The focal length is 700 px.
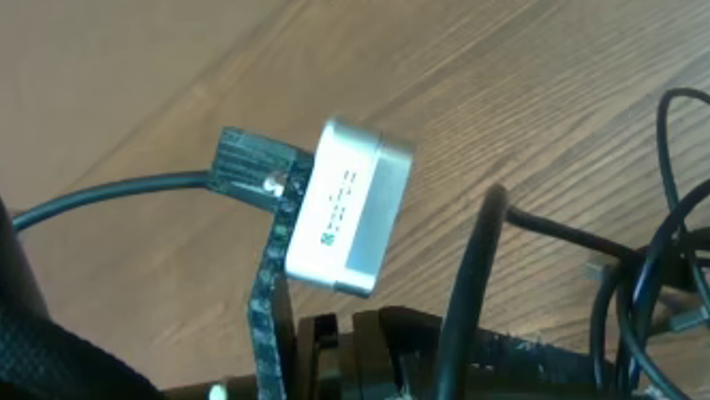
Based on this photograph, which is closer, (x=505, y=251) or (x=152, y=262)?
(x=505, y=251)

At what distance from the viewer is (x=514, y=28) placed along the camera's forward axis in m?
0.509

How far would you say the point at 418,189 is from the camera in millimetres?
566

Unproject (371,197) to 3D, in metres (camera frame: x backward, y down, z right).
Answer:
(-0.178, -0.001, 0.005)

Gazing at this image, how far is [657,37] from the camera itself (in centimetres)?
42.7

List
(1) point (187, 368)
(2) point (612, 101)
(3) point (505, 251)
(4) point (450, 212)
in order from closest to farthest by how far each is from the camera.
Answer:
(2) point (612, 101), (3) point (505, 251), (4) point (450, 212), (1) point (187, 368)

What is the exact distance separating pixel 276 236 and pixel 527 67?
14.44 inches

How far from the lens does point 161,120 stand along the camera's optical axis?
0.867 m

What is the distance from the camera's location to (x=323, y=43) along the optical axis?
665mm

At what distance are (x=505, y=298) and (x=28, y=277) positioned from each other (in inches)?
14.98

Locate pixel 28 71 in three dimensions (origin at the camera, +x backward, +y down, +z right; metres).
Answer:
(-0.754, -0.132, -0.328)

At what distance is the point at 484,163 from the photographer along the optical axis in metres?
0.520

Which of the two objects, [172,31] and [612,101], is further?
[172,31]

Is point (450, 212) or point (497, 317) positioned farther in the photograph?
point (450, 212)

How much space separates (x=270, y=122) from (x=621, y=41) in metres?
0.375

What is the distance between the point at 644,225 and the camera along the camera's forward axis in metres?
0.426

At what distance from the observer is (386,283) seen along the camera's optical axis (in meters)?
0.584

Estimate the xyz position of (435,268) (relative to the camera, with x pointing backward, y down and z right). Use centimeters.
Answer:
(-54.7, 5.4, 6.5)

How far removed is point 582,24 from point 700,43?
0.285 feet

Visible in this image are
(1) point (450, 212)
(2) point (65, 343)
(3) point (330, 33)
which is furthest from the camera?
(3) point (330, 33)

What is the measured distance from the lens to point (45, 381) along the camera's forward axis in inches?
6.59

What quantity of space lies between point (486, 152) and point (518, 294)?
0.357 ft

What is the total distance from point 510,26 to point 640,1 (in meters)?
0.104
